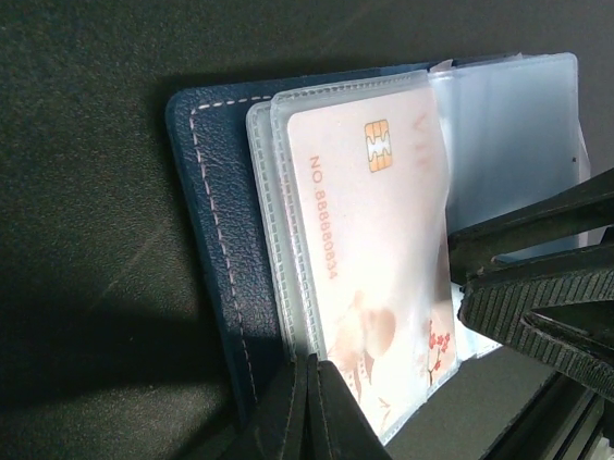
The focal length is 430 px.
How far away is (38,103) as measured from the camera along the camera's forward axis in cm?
6.4

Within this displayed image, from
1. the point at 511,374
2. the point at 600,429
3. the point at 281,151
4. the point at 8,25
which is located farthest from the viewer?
the point at 600,429

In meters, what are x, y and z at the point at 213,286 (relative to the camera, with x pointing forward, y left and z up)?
(0.083, 0.018, -0.011)

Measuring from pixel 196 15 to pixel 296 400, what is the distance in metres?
0.073

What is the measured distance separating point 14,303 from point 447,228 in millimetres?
109

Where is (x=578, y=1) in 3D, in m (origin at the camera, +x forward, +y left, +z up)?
(0.228, -0.145, 0.122)

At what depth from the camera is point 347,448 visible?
0.057 meters

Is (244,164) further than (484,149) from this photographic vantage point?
No

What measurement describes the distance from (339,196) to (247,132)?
0.024 metres

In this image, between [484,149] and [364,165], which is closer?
[364,165]

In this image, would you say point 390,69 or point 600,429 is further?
point 600,429

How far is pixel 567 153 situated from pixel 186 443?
0.518ft

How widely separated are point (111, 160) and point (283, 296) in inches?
1.65

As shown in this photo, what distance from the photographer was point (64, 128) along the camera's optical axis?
0.219 ft

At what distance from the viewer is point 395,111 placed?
10.4 centimetres

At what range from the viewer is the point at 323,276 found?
0.092m

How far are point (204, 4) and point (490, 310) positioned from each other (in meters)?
0.100

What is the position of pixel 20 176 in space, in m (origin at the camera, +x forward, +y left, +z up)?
(0.063, 0.043, 0.008)

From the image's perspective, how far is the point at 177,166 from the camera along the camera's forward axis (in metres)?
0.078

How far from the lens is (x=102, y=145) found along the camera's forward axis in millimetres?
71

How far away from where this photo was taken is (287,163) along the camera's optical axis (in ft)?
0.275

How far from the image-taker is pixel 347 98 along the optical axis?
3.67 inches

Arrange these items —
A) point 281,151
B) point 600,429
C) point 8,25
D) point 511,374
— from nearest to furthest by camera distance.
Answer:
point 8,25 < point 281,151 < point 511,374 < point 600,429
